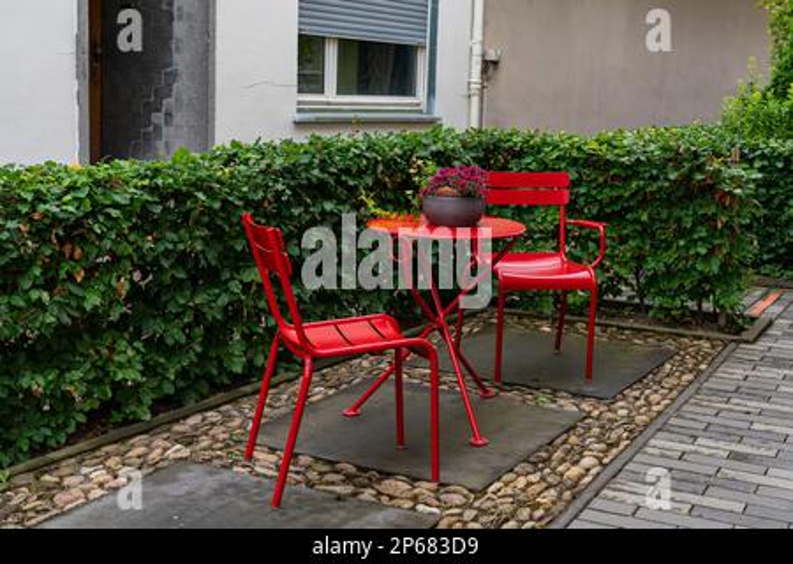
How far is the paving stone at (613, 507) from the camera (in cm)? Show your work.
Edges: (591, 503), (634, 511)
Physical size ≈ 16.6 cm
Apparent size = √((634 − 591)² + (511 − 503)²) = 44 px
Focal length ≈ 1150 px
Depth = focal length × physical size / apparent size = 1150 × 16.6 / 44 = 433.9 cm
